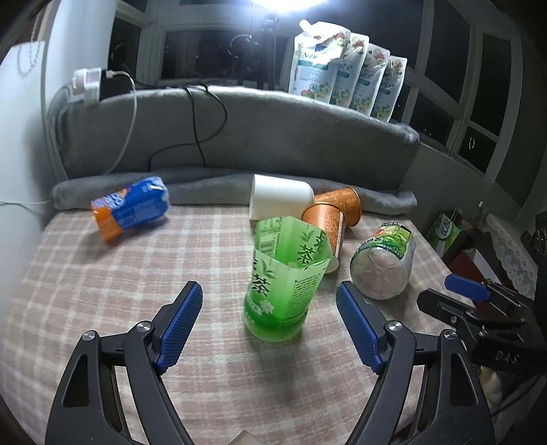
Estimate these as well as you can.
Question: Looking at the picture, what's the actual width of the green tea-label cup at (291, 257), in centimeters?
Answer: 5.0 cm.

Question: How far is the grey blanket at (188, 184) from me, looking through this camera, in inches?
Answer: 13.3 in.

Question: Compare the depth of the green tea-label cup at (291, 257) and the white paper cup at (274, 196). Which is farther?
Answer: The white paper cup.

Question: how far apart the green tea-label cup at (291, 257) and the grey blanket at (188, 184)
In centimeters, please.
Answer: 24.3 cm.

